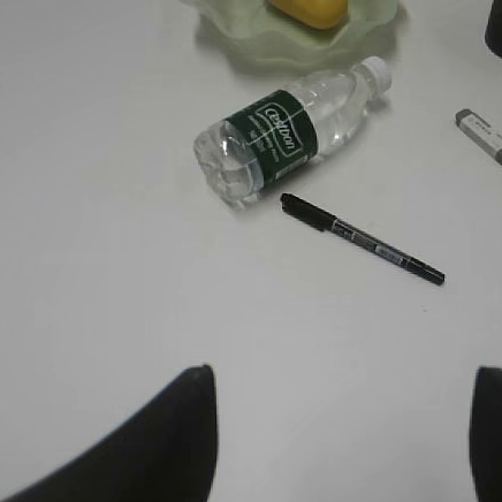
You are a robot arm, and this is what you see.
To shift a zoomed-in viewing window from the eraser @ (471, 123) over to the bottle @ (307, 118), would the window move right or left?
left
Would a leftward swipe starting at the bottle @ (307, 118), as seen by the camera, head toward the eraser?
no
